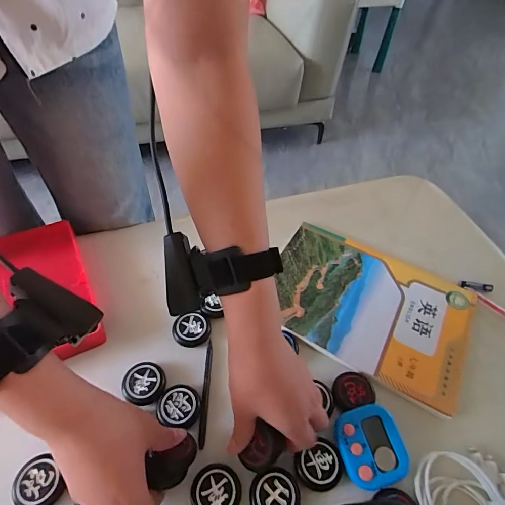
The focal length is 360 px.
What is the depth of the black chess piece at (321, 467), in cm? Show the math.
Edge pixels: (305, 450), (332, 489)
Physical size across the line of sight ≈ 4.5 cm
Size in pixels = √((332 − 305)² + (489 − 450)²) = 47 px
Depth = focal length × physical size / size in pixels = 360 × 4.5 / 47 = 34.5 cm
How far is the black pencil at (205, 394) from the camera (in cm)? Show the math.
Edge pixels: (210, 339), (200, 450)
Physical size across the line of sight ≈ 12.1 cm
Size in pixels = √((210 − 200)² + (450 − 339)²) = 111 px
Depth = focal length × physical size / size in pixels = 360 × 12.1 / 111 = 39.2 cm
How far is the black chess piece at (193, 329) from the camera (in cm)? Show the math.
Edge pixels: (171, 329), (211, 329)
Physical size across the line of sight ≈ 4.7 cm
Size in pixels = 211 − 171 = 40 px
Depth = focal length × physical size / size in pixels = 360 × 4.7 / 40 = 42.3 cm
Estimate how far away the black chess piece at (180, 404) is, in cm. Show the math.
Edge pixels: (178, 384), (178, 428)
Physical size across the line of sight ≈ 4.6 cm
Size in pixels = 428 − 384 = 44 px
Depth = focal length × physical size / size in pixels = 360 × 4.6 / 44 = 37.6 cm
